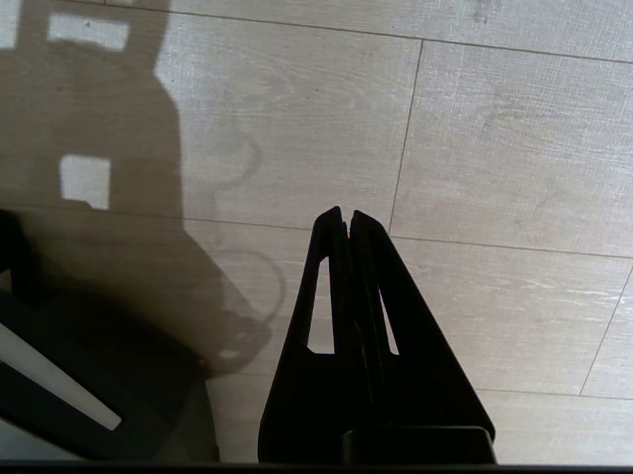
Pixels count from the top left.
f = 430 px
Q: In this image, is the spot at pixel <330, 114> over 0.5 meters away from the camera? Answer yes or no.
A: No.
